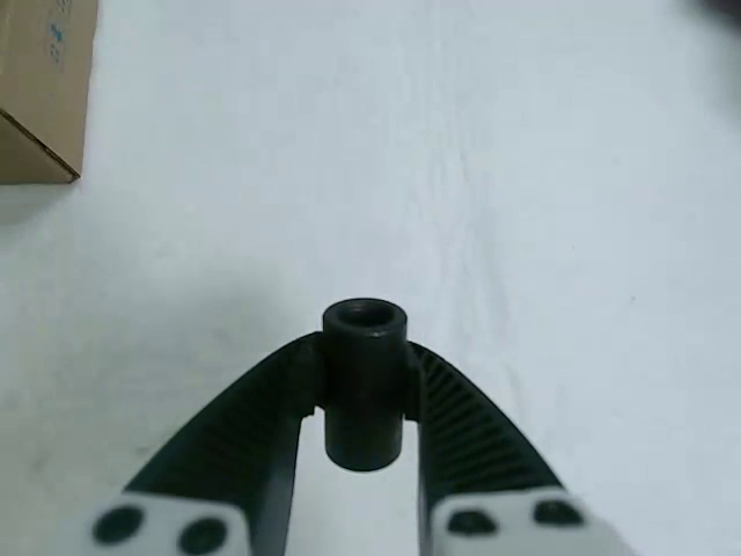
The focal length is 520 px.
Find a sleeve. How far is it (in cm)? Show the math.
Location: (366, 399)
Opposite edges: (367, 298), (367, 470)
Span in the image = 470 − 298 = 172 px
Real span ≈ 4.4 cm
Distance from the camera = focal length × real span / span in the image = 520 × 4.4 / 172 = 13.3 cm
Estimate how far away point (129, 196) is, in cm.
20.7
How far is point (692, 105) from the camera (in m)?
0.220
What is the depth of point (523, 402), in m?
0.187
